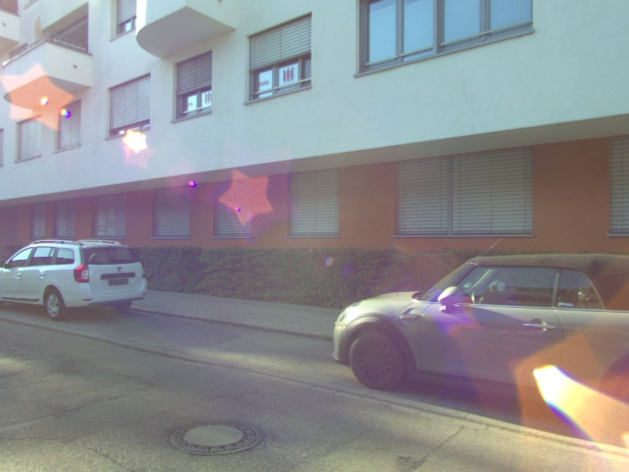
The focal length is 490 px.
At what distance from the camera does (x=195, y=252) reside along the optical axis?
556 inches

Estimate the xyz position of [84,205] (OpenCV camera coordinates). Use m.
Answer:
(-8.82, -1.12, 18.42)

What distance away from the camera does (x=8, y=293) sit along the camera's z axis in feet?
34.4

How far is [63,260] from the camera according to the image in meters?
9.19

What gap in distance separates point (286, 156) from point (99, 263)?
15.0 feet

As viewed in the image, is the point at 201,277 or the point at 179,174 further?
the point at 179,174

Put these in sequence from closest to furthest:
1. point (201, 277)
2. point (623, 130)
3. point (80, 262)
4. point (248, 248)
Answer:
1. point (623, 130)
2. point (80, 262)
3. point (248, 248)
4. point (201, 277)

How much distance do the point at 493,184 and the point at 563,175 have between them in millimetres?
1196

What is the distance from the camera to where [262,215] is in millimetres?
12852

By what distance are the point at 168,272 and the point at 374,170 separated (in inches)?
301

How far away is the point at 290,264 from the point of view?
11.4 meters

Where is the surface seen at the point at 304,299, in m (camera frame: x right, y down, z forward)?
(-0.23, 1.33, 10.65)

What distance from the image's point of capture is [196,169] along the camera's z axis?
1305cm

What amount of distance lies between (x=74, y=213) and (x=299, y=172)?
36.8 feet

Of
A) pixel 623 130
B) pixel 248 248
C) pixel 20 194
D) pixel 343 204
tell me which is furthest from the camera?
pixel 20 194

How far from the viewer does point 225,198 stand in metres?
13.9

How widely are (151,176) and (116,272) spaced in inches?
220

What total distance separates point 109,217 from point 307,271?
31.0ft

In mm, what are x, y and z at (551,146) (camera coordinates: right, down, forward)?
(4066, -1504, 8814)

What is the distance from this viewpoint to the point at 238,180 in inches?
536

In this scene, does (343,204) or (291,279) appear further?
(291,279)

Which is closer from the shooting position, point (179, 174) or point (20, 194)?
point (179, 174)

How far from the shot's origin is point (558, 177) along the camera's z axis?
872 cm
